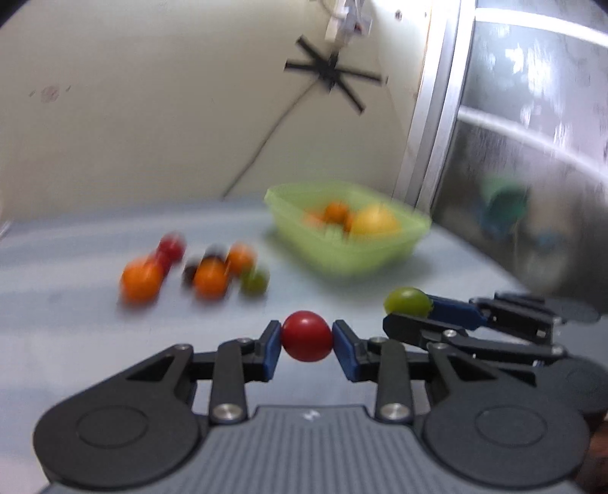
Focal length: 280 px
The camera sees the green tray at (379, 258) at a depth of 0.31 metres.
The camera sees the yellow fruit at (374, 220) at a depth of 0.32 metres.
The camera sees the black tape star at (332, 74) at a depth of 0.45 metres.
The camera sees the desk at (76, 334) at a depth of 0.17 metres.
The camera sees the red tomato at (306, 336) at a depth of 0.14 metres.
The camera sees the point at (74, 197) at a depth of 0.35 metres.
